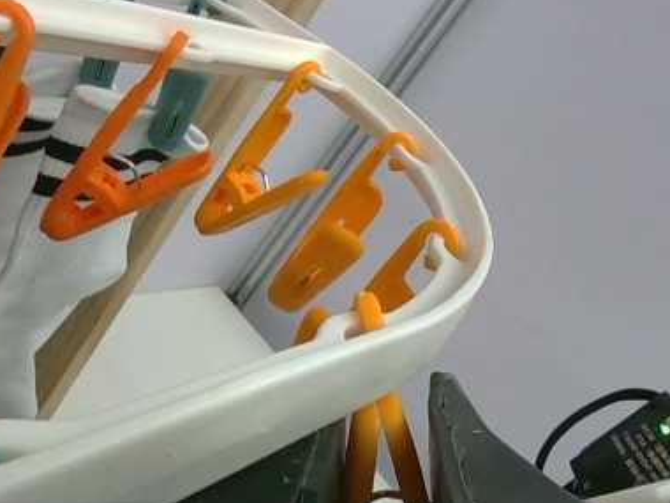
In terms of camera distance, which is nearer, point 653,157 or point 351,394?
point 351,394

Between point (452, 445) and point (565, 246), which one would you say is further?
point (565, 246)

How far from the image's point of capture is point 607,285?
2.703ft

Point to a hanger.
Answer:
[217, 406]

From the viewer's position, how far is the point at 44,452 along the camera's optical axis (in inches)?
2.92

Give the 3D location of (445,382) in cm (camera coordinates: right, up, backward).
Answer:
(2.2, -2.5, -13.2)

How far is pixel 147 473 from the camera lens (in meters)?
0.080

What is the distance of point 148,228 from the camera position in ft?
1.425

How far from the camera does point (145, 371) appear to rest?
2.758 feet

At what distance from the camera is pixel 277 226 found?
43.08 inches

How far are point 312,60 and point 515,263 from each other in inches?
29.29

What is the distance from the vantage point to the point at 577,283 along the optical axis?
0.845 metres

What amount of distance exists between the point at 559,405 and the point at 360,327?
0.822 m

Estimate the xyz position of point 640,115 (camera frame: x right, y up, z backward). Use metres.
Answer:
(0.362, 0.160, -0.801)

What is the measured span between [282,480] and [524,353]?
84.9 cm

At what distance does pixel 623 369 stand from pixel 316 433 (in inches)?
31.56

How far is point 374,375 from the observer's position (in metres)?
0.110

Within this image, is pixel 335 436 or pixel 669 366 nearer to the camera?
pixel 335 436
